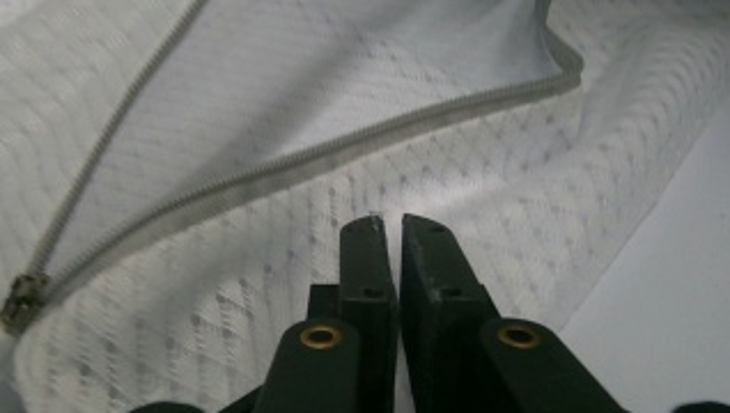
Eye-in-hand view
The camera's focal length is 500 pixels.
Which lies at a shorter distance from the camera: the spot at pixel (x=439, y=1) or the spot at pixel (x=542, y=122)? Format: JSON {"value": "spot at pixel (x=542, y=122)"}
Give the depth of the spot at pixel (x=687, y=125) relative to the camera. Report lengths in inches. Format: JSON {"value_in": 5.6}
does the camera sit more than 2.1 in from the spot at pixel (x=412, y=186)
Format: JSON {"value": true}
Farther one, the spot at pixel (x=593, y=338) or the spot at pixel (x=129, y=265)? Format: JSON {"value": "spot at pixel (x=593, y=338)"}
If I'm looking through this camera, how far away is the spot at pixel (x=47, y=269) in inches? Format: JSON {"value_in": 3.8}
